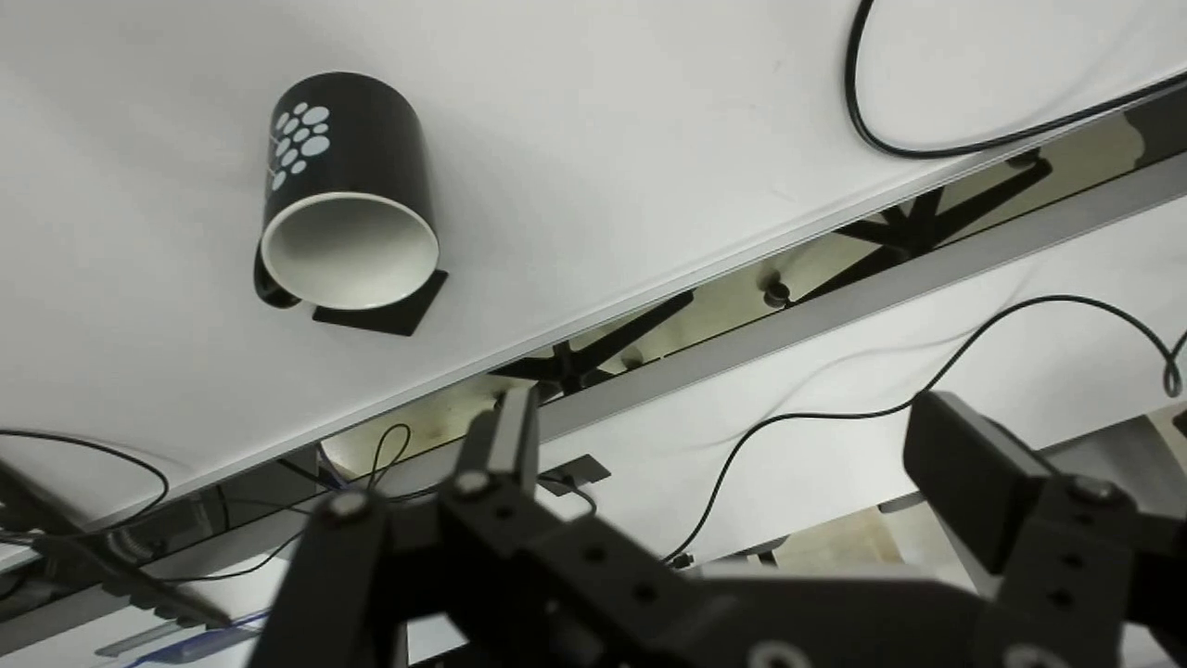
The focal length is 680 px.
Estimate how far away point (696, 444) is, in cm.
81.7
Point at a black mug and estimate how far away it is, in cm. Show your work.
Location: (348, 253)
Endpoints: (344, 309), (361, 74)
Size in pixels = √((361 - 344)² + (309 - 74)²) = 236 px
Physical size ≈ 12.2 cm
Depth = focal length · physical size / size in pixels = 680 · 12.2 / 236 = 35.2 cm
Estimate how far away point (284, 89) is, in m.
0.356
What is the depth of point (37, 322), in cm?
43.8
